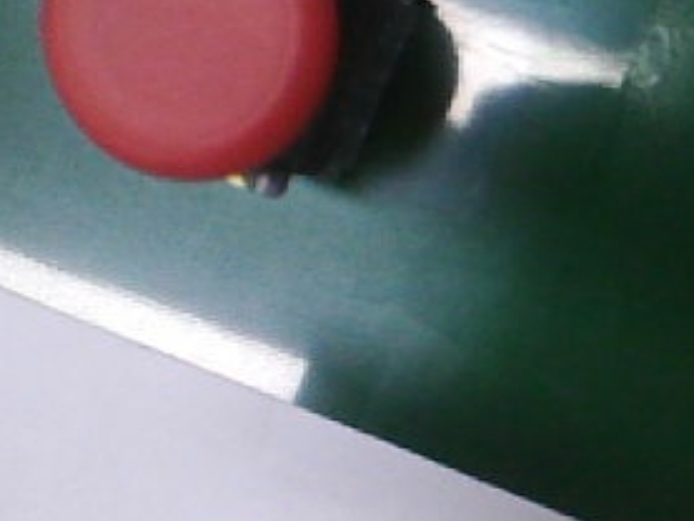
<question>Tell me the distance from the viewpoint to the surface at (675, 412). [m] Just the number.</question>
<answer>0.218</answer>
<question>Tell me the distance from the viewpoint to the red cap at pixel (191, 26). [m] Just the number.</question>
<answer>0.147</answer>
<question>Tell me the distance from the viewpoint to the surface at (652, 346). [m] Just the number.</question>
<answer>0.218</answer>
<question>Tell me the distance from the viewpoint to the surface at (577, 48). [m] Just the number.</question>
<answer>0.214</answer>
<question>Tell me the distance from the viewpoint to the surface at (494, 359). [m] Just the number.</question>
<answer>0.223</answer>
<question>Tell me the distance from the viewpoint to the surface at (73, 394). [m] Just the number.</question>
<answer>0.314</answer>
